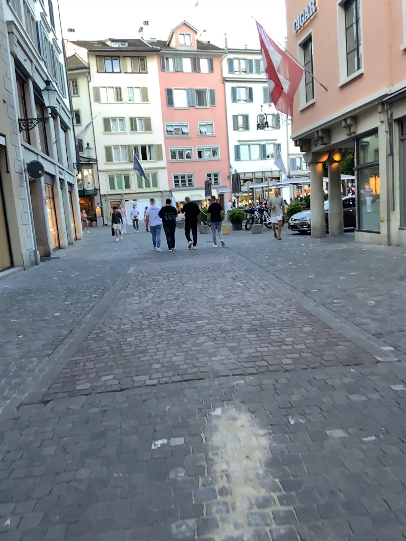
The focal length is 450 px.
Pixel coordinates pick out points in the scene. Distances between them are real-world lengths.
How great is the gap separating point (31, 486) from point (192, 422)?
91 centimetres

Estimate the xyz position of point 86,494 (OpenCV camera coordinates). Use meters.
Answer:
(-0.53, 1.05, 2.07)

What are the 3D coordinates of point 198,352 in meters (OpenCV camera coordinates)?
(-0.03, 0.78, 3.96)

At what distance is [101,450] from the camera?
96.6 inches

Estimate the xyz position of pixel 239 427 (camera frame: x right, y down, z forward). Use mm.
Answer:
(208, 916, 2541)

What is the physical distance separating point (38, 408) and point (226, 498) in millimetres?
1743

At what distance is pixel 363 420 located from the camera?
2500 millimetres

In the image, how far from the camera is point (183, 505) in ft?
6.25

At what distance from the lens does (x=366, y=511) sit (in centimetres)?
178

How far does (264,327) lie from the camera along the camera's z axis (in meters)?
4.60

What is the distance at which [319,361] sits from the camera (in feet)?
11.5

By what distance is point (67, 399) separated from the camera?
3217 millimetres

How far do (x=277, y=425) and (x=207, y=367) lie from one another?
3.63 ft

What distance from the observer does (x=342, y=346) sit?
3.82 meters

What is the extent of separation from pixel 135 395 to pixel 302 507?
157 cm

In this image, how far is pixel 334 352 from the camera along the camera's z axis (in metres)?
3.67
